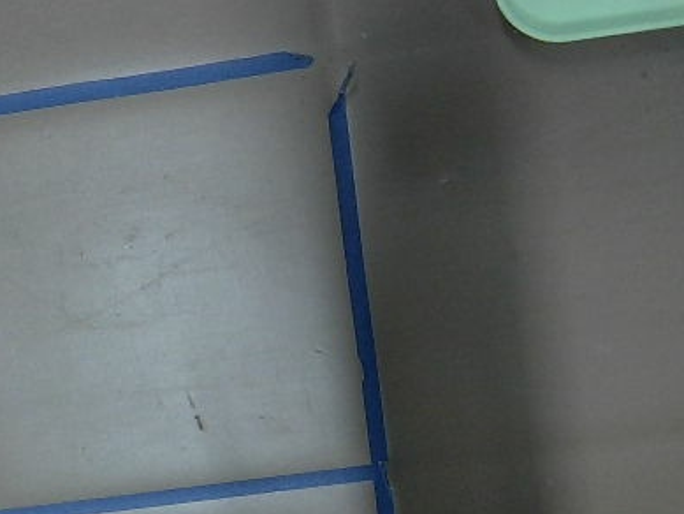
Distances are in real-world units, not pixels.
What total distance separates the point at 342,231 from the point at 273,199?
0.136 feet

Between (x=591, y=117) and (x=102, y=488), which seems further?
(x=102, y=488)

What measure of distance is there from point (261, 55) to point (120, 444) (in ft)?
0.78

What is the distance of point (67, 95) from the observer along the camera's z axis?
17.02 inches

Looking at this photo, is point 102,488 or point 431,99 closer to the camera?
point 431,99

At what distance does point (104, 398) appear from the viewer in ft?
1.54

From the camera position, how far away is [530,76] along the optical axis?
1.446ft

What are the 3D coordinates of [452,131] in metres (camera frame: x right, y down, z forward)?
(0.059, -0.067, 0.445)

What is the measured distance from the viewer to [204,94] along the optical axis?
0.44 meters

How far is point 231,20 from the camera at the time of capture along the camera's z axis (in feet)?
1.40

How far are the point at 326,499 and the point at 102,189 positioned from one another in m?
0.22

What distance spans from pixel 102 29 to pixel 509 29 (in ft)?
0.69

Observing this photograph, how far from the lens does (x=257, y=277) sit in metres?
0.46

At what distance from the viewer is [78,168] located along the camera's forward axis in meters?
0.44

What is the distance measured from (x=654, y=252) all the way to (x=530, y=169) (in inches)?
3.32

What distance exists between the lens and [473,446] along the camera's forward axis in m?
0.48

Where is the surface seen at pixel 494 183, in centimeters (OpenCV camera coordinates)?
(8.2, -3.9, 45.2)

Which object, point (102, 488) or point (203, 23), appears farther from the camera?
point (102, 488)

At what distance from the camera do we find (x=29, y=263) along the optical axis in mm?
451

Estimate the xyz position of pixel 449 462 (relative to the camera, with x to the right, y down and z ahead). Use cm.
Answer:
(6.3, 12.1, 48.6)

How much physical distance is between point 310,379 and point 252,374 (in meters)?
0.03
